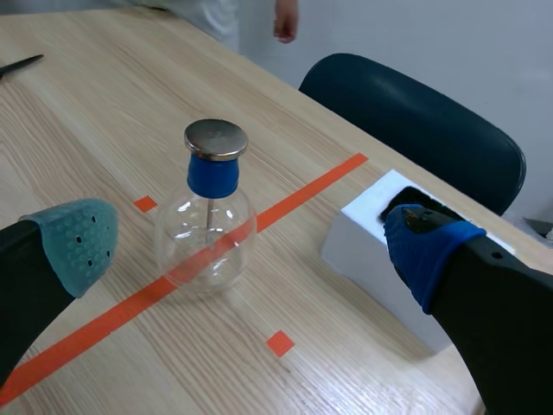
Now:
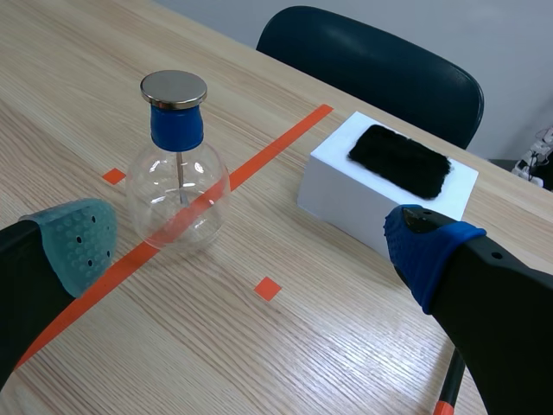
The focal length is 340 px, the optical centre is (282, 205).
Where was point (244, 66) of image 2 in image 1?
[286, 105]
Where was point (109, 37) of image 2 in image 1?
[162, 65]
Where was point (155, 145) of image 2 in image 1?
[189, 189]
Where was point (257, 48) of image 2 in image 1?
[300, 89]
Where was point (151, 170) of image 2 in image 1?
[182, 209]
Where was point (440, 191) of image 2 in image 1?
hidden
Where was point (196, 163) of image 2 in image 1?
[227, 211]
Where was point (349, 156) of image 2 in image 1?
[380, 218]
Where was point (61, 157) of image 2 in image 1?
[99, 179]
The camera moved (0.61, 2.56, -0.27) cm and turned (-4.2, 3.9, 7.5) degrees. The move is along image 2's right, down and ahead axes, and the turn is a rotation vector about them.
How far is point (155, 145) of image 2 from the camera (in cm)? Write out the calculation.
In image 1: (189, 189)
Lens distortion: small
With the camera's turn undone = (189, 189) rotated by (4.2, -3.9, -7.5) degrees = (160, 178)
Parallax in y = 178 − 145 = 33 px
Pixels from centre = 178 − 205 = -27 px
Depth = (focal length × move down − pixels from centre × move ahead) ÷ parallax = (340 × 2.56 − (-27) × (-0.27)) ÷ 33 = (870.4 − 7.29) ÷ 33 = 863.11 ÷ 33 = 26.2 cm
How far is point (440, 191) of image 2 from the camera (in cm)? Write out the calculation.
In image 1: hidden, so can't triangulate
Estimated depth ≈ 32.4 cm
